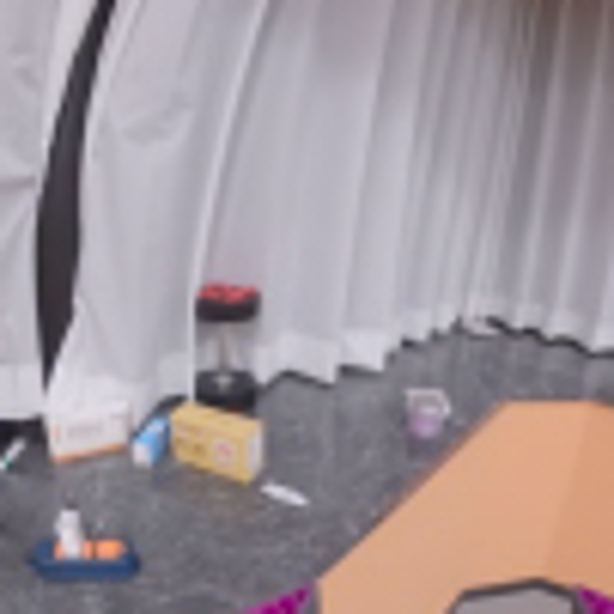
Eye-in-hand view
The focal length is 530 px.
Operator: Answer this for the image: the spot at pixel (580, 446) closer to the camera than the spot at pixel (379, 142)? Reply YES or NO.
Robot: NO
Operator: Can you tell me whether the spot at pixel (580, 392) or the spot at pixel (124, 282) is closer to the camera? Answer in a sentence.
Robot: The nearer to the camera, of the spot at pixel (580, 392) and the spot at pixel (124, 282), is the spot at pixel (124, 282).
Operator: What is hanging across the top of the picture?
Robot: White pleated curtains
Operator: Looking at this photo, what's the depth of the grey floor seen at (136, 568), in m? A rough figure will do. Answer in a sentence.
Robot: The camera's distance to the grey floor seen at (136, 568) comes out to 0.7 metres.
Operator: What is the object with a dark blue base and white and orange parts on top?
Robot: It looks like a small toy boat.
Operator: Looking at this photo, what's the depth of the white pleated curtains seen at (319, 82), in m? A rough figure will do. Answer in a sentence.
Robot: The distance between the lens and the white pleated curtains seen at (319, 82) is 1.2 metres.
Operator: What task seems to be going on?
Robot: It isn't clear, as the gripper isn't holding anything that can be seen, but it may be about to pick up the small items scattered on the floor.
